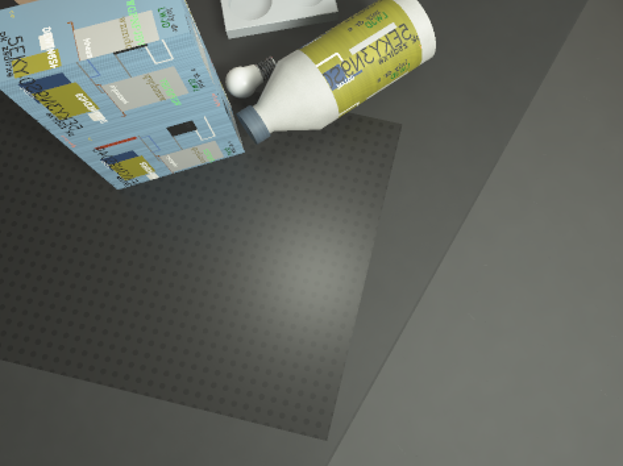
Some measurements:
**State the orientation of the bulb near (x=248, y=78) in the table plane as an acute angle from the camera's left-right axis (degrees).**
32

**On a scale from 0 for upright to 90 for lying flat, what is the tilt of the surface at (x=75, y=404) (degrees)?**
90

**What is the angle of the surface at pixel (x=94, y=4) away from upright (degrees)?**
90

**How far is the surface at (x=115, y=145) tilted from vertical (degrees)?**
0

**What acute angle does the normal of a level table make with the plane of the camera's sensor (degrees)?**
73

